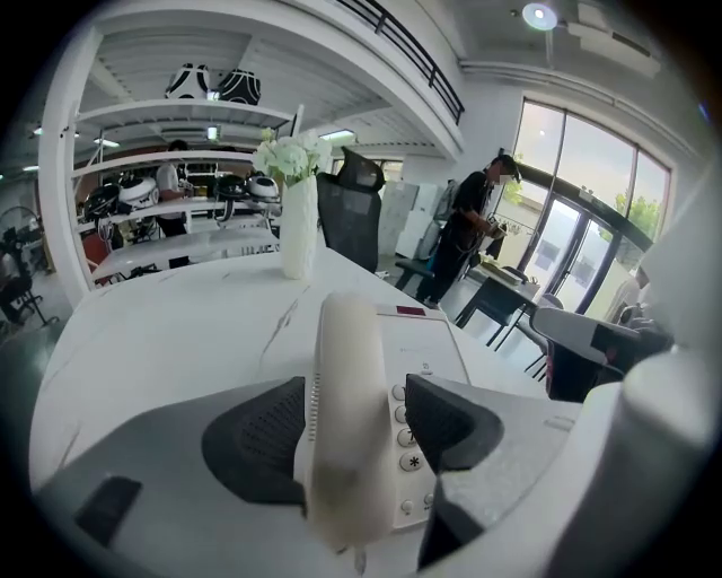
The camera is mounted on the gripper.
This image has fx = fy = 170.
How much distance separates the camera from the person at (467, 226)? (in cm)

around 115.9 cm

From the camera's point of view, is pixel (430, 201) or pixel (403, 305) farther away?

pixel (430, 201)

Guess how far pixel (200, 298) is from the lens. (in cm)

around 23.1 cm

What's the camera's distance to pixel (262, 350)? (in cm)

around 19.0 cm

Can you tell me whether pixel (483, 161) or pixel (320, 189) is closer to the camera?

pixel (320, 189)

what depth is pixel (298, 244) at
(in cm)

around 30.3 cm

